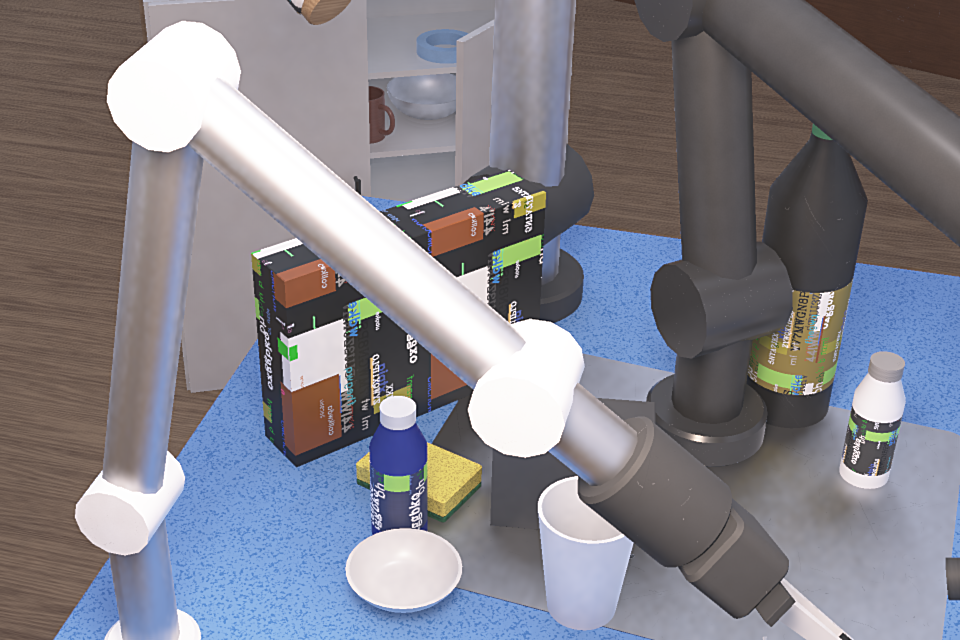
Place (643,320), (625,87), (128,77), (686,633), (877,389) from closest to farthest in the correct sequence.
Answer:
(128,77), (686,633), (877,389), (643,320), (625,87)

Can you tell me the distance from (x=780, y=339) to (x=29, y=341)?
211.7cm

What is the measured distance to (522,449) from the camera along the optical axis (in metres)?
0.823

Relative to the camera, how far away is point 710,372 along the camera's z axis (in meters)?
1.308

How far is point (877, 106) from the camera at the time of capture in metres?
1.011

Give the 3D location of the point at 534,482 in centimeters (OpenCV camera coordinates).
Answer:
(4.7, 14.0, 123.3)

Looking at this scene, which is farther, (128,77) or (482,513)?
(482,513)

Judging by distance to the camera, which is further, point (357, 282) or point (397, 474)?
point (397, 474)

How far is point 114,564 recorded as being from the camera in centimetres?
103.7

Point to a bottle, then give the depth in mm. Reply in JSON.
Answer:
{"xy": [398, 469], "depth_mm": 1190}

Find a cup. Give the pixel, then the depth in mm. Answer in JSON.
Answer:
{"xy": [577, 563], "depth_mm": 1110}

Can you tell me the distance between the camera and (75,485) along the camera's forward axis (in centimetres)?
266.3

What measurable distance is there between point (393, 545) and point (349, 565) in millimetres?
51

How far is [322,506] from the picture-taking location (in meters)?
1.284

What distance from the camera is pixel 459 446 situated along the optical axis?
1.359 meters

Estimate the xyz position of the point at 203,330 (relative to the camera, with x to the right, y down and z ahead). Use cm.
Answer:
(-54.7, 2.1, 283.7)

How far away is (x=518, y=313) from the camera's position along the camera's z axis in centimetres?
141.6

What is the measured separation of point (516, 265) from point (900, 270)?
20.63 inches

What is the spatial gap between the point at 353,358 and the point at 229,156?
50.9cm
